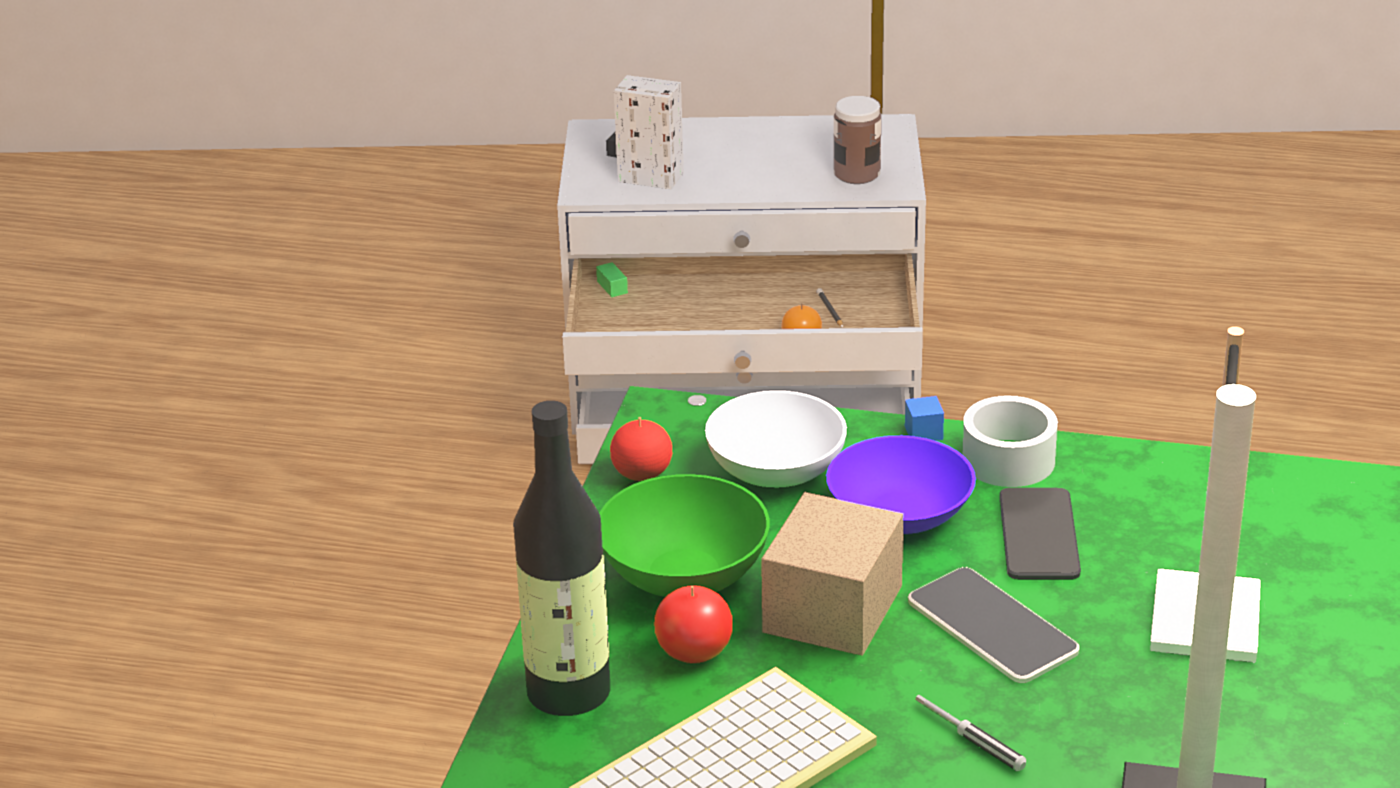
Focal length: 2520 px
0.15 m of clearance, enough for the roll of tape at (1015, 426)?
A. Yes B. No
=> A
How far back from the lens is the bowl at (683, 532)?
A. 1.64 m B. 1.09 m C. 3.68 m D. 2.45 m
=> D
